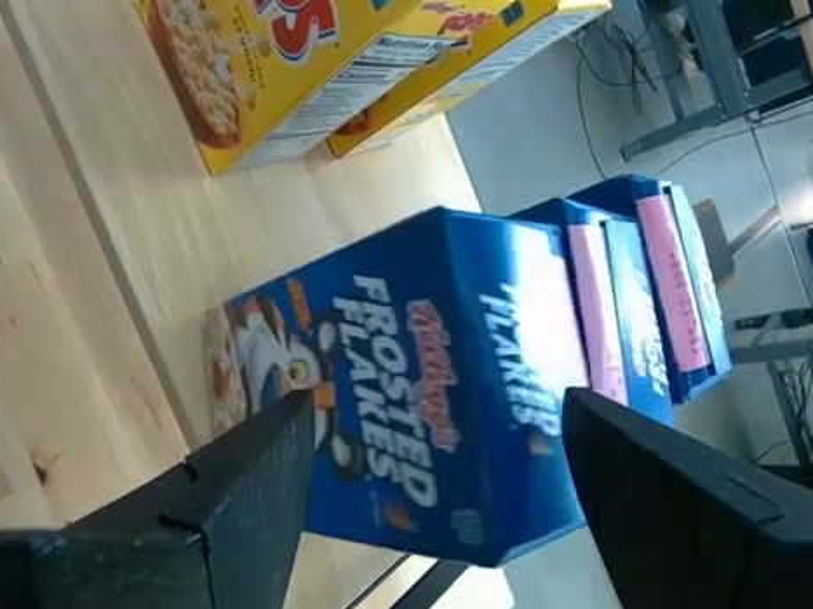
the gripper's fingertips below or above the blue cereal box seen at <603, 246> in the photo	below
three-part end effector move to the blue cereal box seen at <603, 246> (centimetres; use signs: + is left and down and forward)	-4.4, -2.1, 4.8
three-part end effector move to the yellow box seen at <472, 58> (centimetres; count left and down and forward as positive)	-1.7, -7.0, 11.6
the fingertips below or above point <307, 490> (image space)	above
